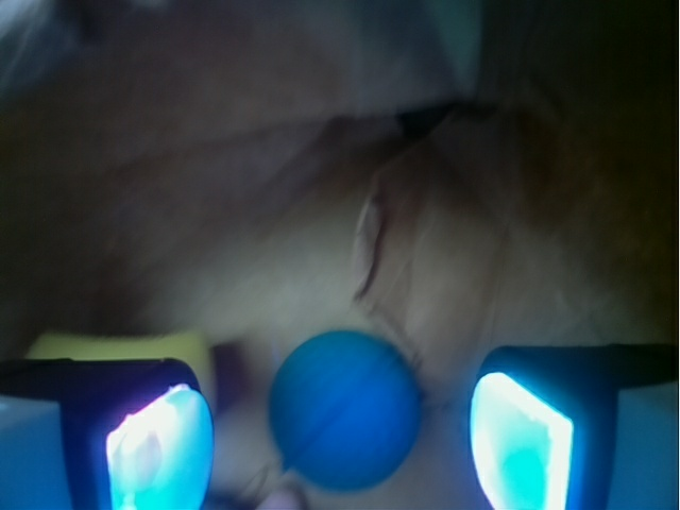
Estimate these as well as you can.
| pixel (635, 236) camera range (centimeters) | 9 |
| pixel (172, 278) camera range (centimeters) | 12 |
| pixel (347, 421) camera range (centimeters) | 8 |
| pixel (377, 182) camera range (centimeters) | 10 |
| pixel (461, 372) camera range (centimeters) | 11 |
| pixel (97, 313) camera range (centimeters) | 12 |
